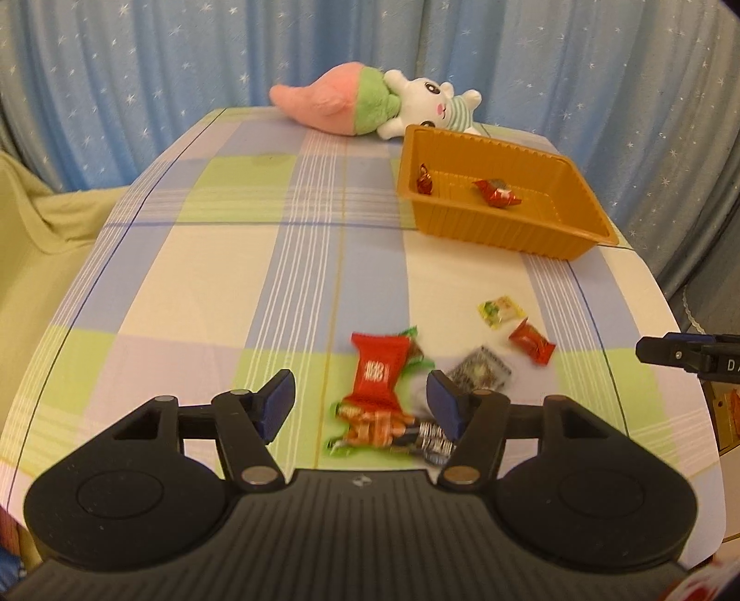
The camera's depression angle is 51 degrees.
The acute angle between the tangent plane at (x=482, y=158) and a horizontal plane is 75 degrees.
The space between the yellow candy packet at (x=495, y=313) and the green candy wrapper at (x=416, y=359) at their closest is 0.077 meters.
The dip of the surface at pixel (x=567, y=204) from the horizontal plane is 76 degrees.
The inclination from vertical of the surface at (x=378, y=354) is 84 degrees.
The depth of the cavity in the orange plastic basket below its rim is 0.065 meters.
